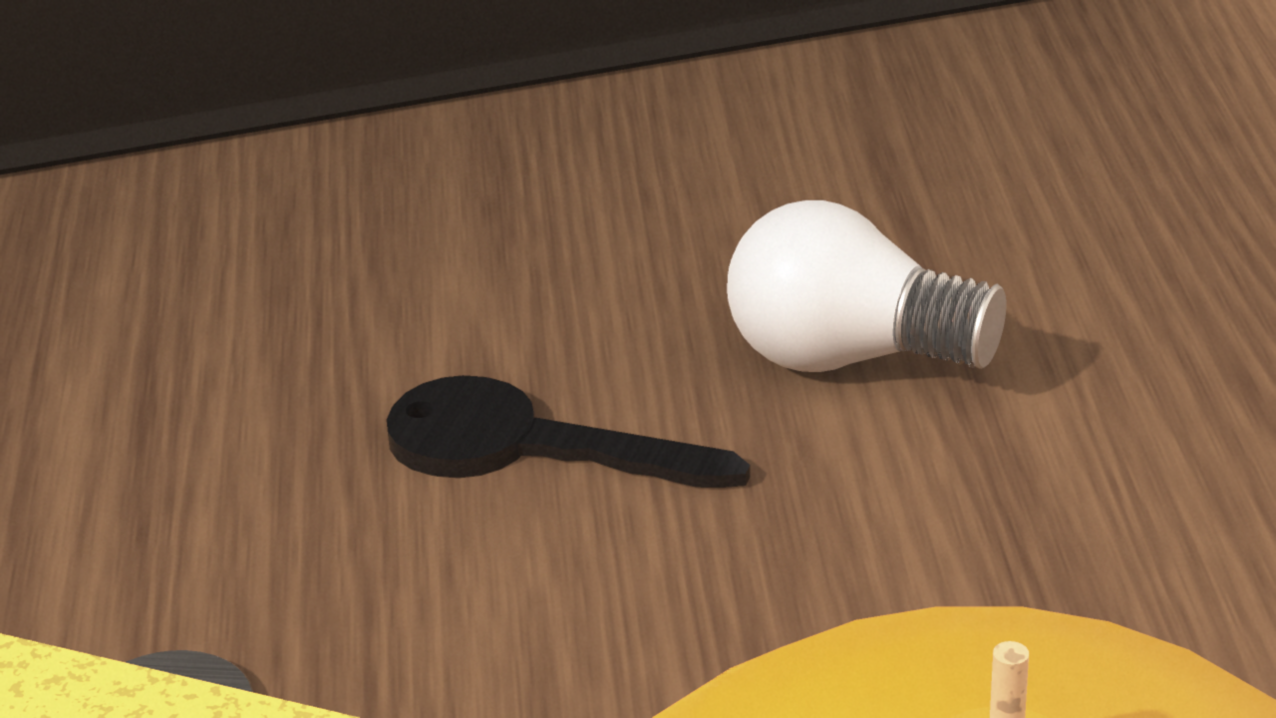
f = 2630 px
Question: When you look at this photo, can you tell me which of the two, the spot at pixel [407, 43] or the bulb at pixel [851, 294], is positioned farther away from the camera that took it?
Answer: the spot at pixel [407, 43]

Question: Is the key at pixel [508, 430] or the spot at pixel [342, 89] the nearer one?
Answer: the key at pixel [508, 430]

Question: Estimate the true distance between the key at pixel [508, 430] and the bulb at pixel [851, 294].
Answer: approximately 5.0 centimetres

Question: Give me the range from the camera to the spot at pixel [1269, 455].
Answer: approximately 34.9 centimetres

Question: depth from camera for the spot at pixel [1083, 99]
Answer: approximately 43.3 centimetres

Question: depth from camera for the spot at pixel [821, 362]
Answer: approximately 36.1 centimetres

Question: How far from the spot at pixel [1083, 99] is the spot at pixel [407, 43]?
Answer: approximately 11.1 centimetres

